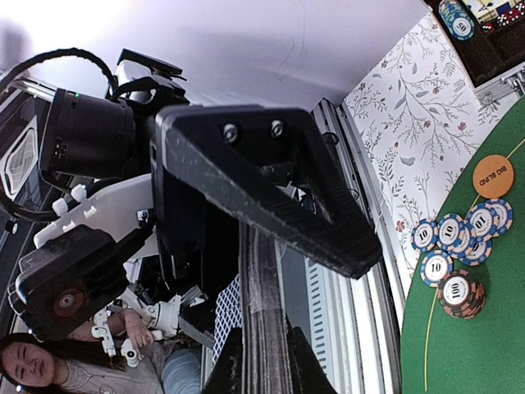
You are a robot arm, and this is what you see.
Q1. For alignment with the orange disc at column 493, row 178, how much vertical motion in the tool frame does the gripper need? I need it in mm. No need to be exact. Just the number. Positive means down.
A1. -10

Q2. Still short of the orange disc at column 493, row 178 after the jaws advance 60 millimeters straight ahead? Yes or no?
A2. yes

Q3. Does reaching the orange disc at column 493, row 178 mean moving the hand left or right?
A3. right

